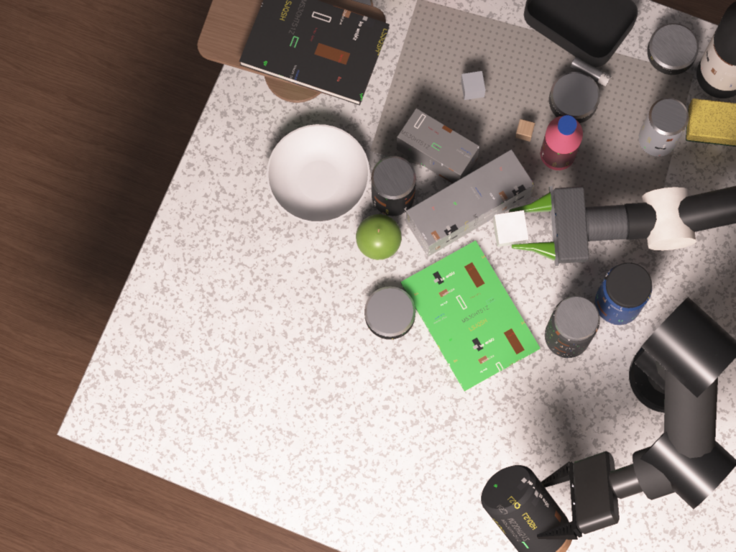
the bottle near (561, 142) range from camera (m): 2.73
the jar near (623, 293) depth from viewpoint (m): 2.65
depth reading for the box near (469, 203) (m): 2.76
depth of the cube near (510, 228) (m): 2.68
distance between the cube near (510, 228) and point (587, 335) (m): 0.21
